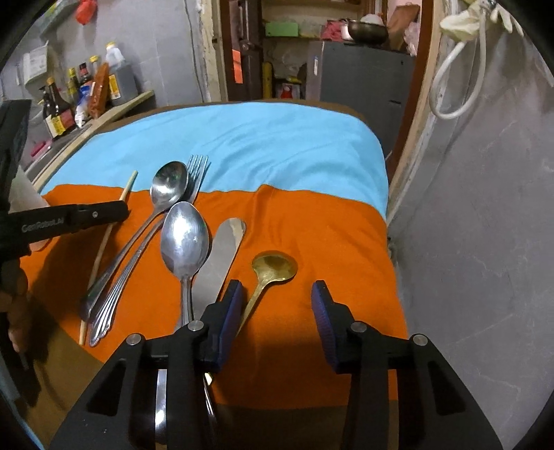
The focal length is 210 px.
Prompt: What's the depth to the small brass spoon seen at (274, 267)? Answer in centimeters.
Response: Approximately 12.9 centimeters.

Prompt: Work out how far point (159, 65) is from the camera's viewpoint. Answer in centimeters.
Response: 46.2 centimeters.

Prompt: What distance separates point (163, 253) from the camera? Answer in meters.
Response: 0.132 meters.

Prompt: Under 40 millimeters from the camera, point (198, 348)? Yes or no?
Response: no

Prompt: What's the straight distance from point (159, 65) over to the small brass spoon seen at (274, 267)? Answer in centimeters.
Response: 76.1 centimeters

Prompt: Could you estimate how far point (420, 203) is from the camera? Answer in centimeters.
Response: That's 75.2 centimeters.

